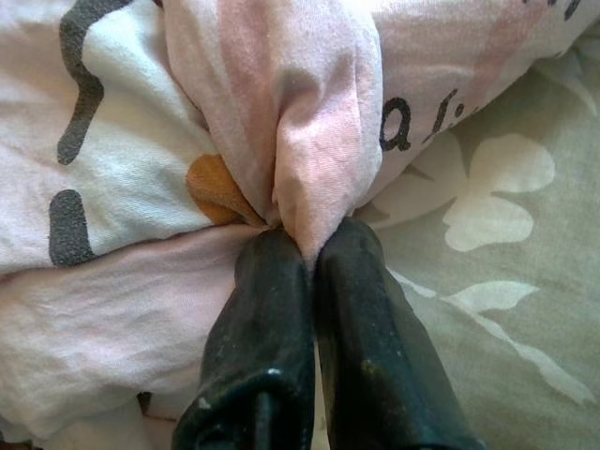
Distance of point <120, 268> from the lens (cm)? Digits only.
8.8

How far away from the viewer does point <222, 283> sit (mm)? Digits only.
97

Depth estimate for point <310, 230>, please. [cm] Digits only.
7.6

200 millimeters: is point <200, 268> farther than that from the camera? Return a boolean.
false

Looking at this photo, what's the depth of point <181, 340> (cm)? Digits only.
9.5

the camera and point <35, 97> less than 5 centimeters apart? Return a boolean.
false

